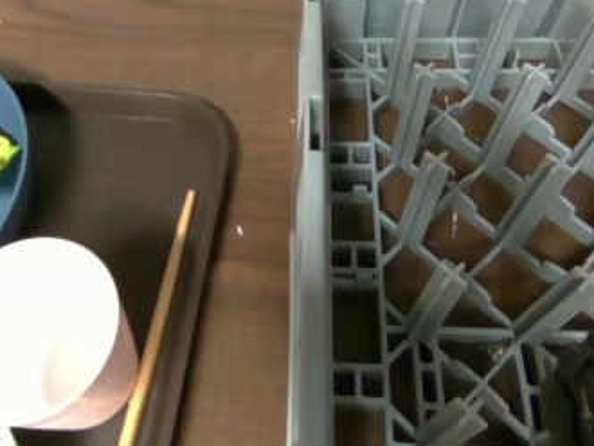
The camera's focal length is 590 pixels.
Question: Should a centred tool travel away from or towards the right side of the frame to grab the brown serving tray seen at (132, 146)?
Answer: Away from

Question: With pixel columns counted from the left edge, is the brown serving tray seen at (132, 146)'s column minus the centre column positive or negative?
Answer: Negative

